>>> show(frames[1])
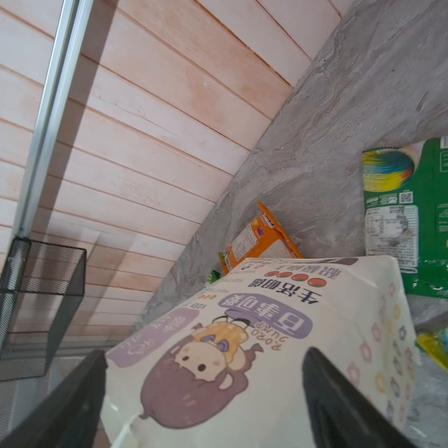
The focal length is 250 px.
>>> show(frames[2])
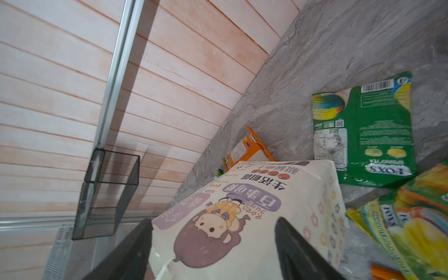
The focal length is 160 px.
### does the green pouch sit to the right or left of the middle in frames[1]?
Right

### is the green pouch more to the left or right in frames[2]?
Right

